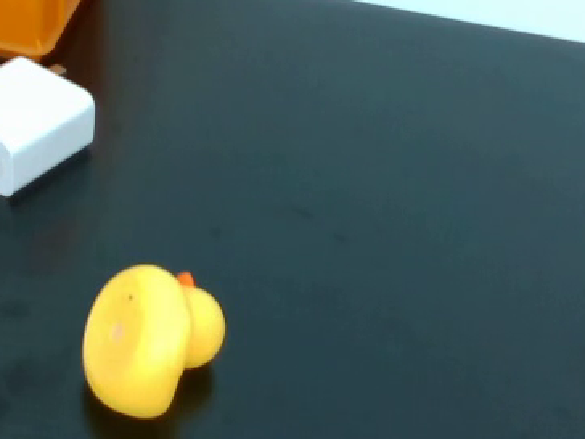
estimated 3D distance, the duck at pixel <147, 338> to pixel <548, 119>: 305 millimeters.
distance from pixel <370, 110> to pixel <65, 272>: 203 millimeters.
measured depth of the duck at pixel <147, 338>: 326 millimeters.
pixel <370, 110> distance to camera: 520 millimeters.
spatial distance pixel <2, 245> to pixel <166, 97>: 135 millimeters.
